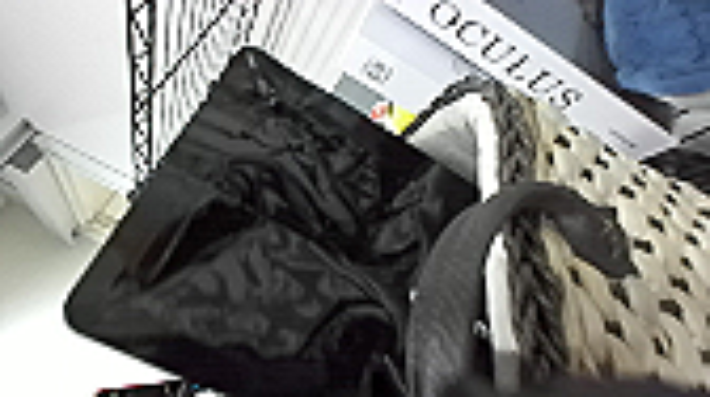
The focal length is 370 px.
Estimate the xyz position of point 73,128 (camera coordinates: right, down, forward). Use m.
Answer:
(-0.952, -0.257, 1.288)

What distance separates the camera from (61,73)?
105.1 centimetres

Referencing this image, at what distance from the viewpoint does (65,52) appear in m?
0.97

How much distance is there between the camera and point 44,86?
3.708ft

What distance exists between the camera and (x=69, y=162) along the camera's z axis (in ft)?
4.88

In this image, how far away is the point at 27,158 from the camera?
147.5 cm

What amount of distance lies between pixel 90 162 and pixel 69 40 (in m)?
0.68

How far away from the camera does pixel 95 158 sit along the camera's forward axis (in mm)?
1433

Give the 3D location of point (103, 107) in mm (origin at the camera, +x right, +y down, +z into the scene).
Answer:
(-741, -290, 1127)

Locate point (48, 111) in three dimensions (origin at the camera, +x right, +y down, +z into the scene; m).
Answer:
(-1.007, -0.306, 1.244)

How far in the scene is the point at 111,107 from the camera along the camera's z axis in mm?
1113

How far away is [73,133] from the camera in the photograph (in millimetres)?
1311

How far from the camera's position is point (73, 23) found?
2.862 feet
